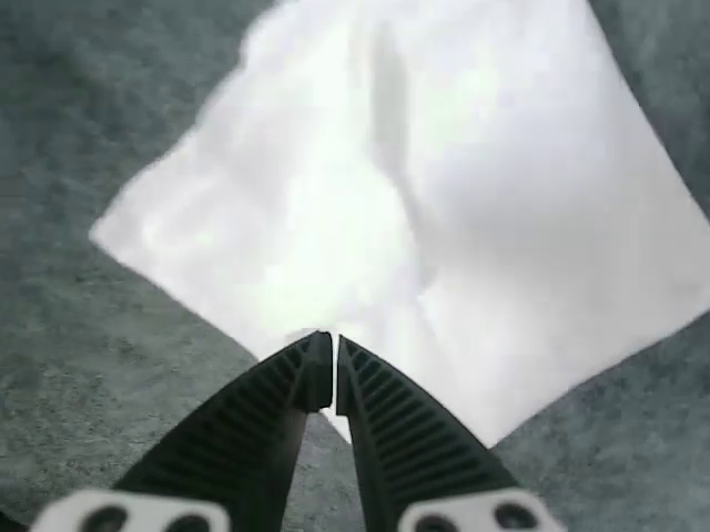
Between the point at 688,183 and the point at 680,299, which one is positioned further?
the point at 680,299

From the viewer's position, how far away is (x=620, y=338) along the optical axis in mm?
204

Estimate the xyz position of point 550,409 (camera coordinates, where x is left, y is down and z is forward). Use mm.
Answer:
(-82, 64, 222)

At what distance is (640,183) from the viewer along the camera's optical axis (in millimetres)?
176

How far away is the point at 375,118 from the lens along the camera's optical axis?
16.8cm

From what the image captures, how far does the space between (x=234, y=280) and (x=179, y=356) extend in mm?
46

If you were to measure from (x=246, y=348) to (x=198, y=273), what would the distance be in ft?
0.127

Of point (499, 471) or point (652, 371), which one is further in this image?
point (652, 371)

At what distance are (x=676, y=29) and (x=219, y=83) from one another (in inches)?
5.72

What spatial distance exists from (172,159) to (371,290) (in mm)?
87

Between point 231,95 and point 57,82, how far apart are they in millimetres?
57

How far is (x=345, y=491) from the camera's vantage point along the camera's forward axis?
0.248 m

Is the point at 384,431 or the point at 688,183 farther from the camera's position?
the point at 688,183

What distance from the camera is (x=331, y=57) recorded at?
0.160 m

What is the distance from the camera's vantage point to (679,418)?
223 millimetres

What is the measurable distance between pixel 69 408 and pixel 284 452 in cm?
17.8

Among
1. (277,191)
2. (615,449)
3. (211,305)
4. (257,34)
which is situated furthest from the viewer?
(615,449)

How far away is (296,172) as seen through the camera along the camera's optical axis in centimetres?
17.6

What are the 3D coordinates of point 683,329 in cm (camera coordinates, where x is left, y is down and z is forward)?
(-12.8, 2.6, 20.2)

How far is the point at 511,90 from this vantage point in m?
0.164

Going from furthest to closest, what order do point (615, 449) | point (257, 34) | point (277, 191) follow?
point (615, 449), point (277, 191), point (257, 34)

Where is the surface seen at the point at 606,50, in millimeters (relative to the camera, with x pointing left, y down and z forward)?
(-76, -68, 158)

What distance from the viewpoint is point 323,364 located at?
123 millimetres
